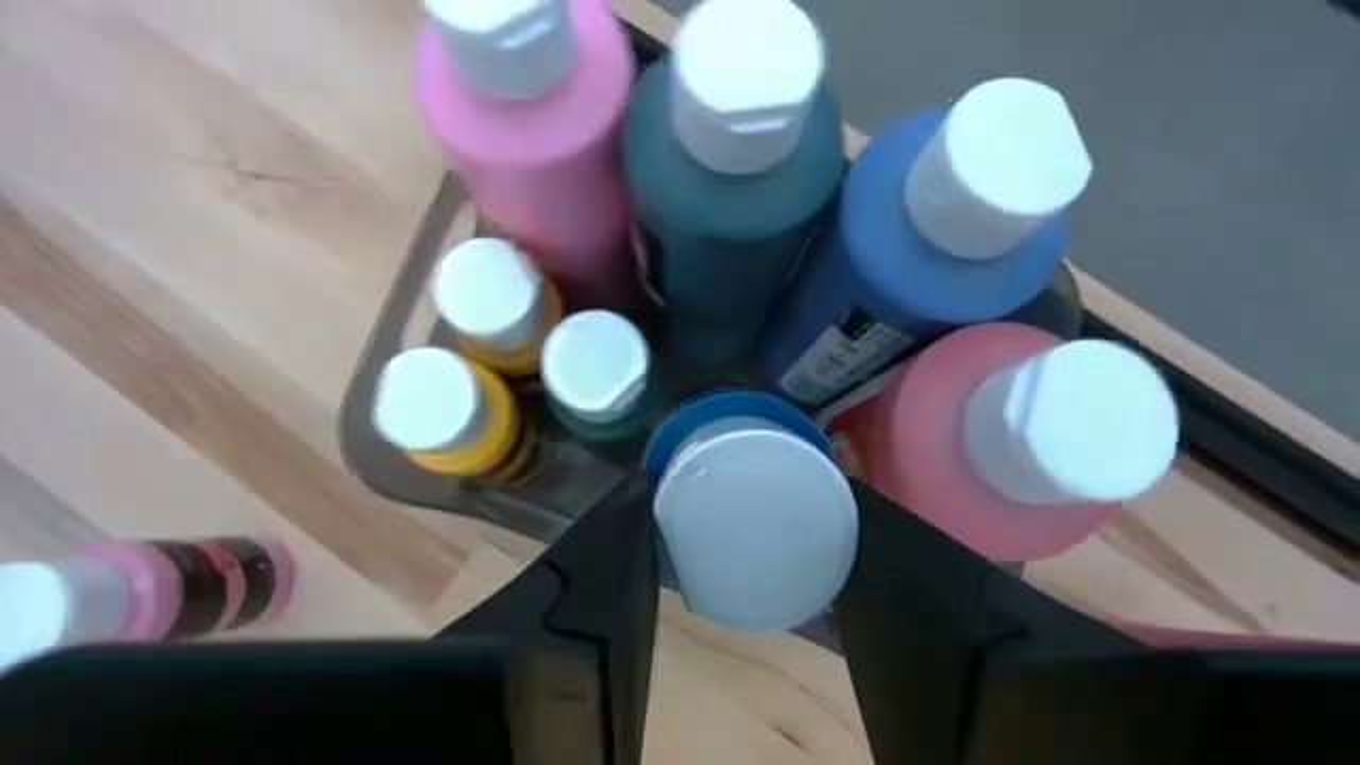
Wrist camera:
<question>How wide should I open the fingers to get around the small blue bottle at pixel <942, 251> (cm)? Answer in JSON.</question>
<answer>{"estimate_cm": 4.4}</answer>
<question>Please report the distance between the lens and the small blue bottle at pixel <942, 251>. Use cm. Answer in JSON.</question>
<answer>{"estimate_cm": 14.4}</answer>
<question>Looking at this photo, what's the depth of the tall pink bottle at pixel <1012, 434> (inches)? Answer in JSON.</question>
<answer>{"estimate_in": 4.7}</answer>
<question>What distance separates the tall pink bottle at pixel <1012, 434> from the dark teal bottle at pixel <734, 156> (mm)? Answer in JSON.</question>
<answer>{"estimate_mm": 74}</answer>
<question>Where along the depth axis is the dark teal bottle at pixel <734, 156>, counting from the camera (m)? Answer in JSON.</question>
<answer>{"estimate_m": 0.139}</answer>
